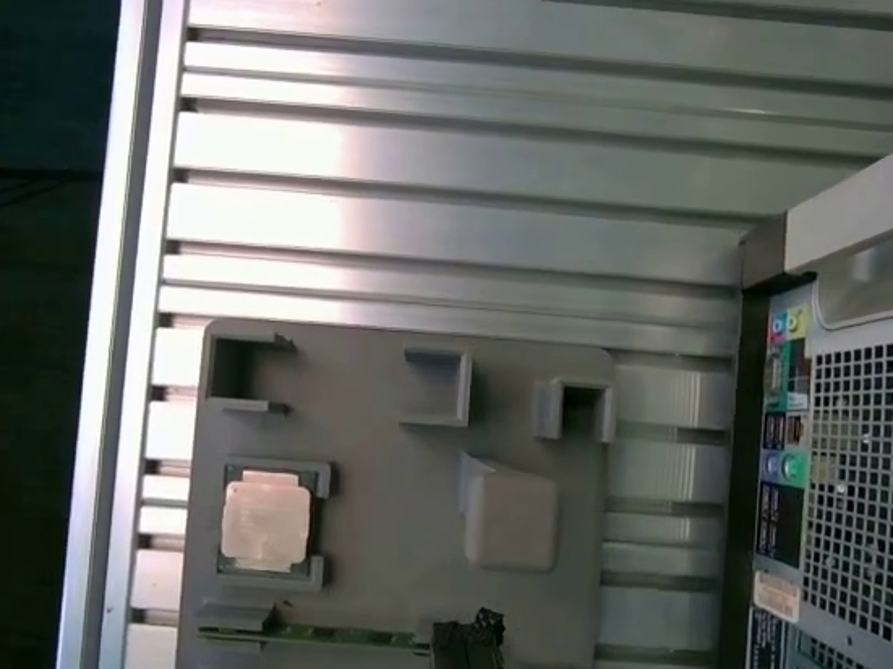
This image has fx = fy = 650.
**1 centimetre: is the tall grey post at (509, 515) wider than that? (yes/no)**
Yes

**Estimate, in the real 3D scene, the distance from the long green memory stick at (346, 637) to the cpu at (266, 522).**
About 7 centimetres

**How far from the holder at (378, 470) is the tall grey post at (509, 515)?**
About 15 centimetres

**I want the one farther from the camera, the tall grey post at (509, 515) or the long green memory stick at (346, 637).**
The long green memory stick

